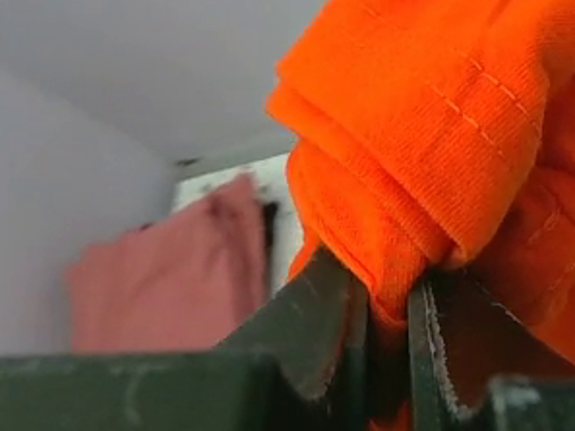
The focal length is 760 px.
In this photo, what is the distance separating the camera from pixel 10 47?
94.2 centimetres

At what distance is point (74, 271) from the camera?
38.48 inches

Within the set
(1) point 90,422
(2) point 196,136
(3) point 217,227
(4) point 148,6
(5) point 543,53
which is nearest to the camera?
(1) point 90,422

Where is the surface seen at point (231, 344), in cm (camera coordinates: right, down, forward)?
(-0.6, 1.4, 8.4)

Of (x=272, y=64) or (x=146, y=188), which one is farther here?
(x=146, y=188)

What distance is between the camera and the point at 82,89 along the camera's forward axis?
1.004 m

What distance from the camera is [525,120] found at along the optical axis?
10.4 cm

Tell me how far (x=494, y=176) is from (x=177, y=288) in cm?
81.0

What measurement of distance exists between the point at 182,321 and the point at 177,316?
1.2 centimetres

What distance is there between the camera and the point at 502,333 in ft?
0.276

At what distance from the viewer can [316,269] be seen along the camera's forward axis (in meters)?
0.110

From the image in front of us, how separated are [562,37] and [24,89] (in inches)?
38.66

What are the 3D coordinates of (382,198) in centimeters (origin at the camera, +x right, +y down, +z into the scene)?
(1.3, -0.3, 10.7)

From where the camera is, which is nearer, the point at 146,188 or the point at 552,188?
the point at 552,188

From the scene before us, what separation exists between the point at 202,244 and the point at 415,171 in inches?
31.04

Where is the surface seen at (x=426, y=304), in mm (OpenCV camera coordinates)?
(17, 11, 95)

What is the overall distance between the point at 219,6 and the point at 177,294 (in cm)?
32.4

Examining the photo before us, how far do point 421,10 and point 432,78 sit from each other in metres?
0.016

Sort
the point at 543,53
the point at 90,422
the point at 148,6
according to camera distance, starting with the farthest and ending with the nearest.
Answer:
1. the point at 148,6
2. the point at 543,53
3. the point at 90,422

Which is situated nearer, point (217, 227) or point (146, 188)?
point (217, 227)

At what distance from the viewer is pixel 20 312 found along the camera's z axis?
3.180 ft

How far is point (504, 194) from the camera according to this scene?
10.5cm

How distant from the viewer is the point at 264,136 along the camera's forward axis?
1.033 metres
